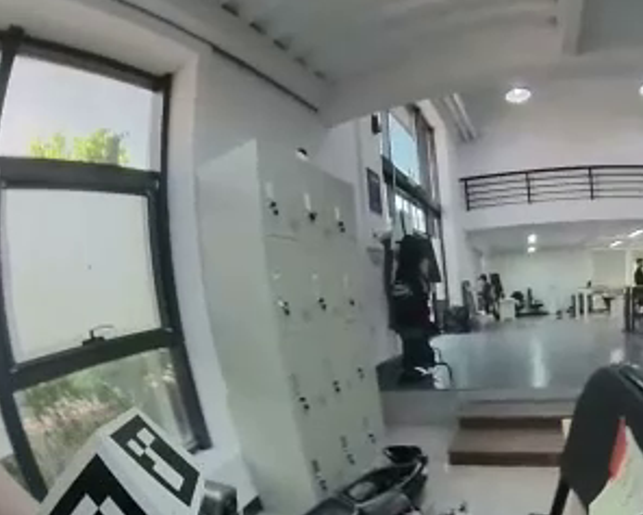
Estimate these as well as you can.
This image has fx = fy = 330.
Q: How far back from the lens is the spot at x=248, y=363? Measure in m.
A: 1.62
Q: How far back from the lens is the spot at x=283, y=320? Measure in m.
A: 1.57
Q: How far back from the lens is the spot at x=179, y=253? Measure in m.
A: 1.94
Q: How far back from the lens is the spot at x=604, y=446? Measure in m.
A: 0.17
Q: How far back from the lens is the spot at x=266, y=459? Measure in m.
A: 1.57
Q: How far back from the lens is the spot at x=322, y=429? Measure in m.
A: 1.59
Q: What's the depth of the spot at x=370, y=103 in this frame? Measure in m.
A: 2.77
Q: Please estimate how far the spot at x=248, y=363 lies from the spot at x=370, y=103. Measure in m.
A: 2.18
